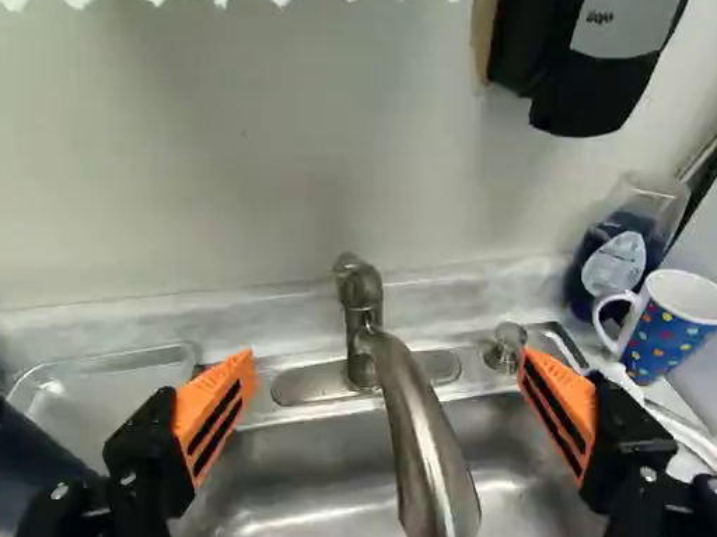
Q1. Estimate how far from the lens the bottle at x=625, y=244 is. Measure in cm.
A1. about 40.3 centimetres

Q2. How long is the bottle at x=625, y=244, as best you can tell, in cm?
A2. about 20.6 centimetres

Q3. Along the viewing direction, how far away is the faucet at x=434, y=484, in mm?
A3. about 196 millimetres

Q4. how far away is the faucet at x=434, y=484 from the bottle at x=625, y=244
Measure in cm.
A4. about 37.1 centimetres

